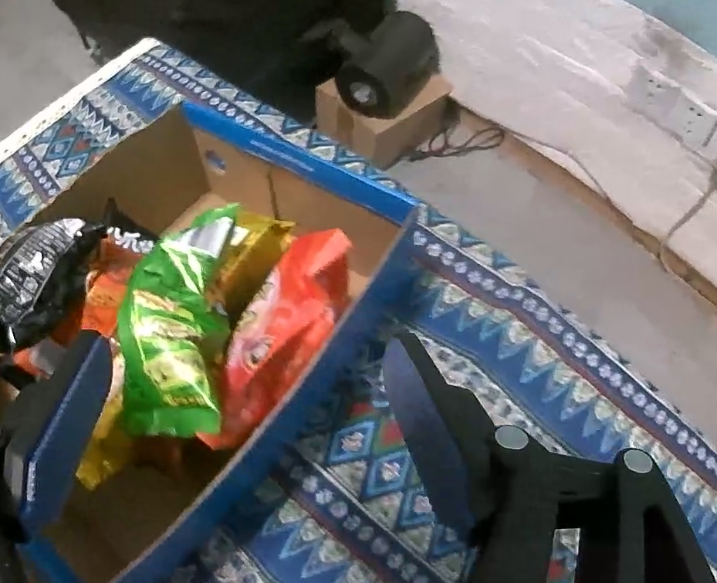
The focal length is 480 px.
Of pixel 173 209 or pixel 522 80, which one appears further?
pixel 522 80

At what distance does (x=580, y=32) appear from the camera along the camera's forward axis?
2.084ft

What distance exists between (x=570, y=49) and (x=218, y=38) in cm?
57.8

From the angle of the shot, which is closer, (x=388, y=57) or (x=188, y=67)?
(x=188, y=67)

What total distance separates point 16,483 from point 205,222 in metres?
0.20

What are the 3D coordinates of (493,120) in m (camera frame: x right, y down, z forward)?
(0.290, -0.333, 0.910)

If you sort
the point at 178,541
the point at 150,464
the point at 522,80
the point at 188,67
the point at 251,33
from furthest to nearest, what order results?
the point at 522,80
the point at 251,33
the point at 188,67
the point at 150,464
the point at 178,541

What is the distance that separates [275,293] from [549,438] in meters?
0.23

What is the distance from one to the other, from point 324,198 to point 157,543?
0.25m

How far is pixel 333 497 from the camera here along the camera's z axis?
0.971 feet

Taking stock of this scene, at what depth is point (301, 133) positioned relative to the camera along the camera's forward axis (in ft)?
1.44

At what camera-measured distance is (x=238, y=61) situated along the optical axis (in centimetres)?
66.8

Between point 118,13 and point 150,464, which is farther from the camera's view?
point 118,13

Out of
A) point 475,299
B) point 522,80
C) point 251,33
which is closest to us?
point 475,299

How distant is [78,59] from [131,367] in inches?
55.07

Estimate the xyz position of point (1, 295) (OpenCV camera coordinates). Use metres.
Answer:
(-0.202, 0.009, 0.219)

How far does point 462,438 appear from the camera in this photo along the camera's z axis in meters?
0.09

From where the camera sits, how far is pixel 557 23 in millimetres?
651

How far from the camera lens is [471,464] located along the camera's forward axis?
0.08 metres

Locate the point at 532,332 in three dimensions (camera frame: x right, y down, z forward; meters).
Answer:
(0.134, 0.034, 0.346)

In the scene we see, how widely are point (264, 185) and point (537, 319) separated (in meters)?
0.24

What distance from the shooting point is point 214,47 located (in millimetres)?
616

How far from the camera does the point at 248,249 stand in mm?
301
